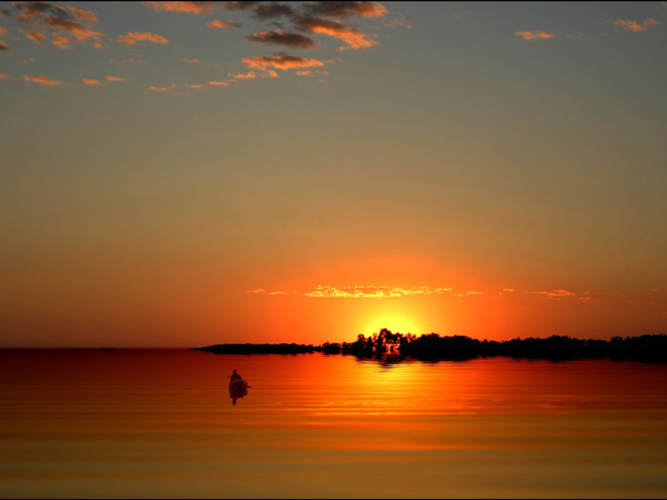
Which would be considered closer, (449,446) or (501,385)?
(449,446)

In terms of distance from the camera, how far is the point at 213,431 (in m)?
32.7

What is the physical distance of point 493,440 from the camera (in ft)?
99.9

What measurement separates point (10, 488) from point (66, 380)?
57.7 metres

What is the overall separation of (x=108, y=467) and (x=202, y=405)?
21791mm

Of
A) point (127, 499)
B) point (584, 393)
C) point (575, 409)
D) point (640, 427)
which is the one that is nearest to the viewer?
point (127, 499)

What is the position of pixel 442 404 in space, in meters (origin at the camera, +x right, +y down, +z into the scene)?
(7.27, 10.37, 46.43)

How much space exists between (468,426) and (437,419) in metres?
3.09

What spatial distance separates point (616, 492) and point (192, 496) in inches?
492

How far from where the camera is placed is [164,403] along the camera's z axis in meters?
47.7

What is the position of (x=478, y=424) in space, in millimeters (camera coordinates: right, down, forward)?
(7525, 9048, 36057)

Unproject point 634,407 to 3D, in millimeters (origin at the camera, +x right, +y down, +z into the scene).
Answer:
(19662, 10334, 45413)

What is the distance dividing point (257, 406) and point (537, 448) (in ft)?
69.5

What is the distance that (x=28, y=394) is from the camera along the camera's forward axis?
180ft

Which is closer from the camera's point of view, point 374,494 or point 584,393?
point 374,494

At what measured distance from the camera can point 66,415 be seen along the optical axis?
129 feet

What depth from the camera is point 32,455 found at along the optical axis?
1037 inches

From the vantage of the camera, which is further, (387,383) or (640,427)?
(387,383)

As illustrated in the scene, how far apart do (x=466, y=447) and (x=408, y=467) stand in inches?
206

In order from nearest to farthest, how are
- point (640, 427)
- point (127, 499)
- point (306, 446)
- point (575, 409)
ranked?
point (127, 499), point (306, 446), point (640, 427), point (575, 409)

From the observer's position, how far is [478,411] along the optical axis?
4200 cm

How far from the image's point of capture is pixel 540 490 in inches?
818

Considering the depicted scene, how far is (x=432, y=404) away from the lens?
152ft
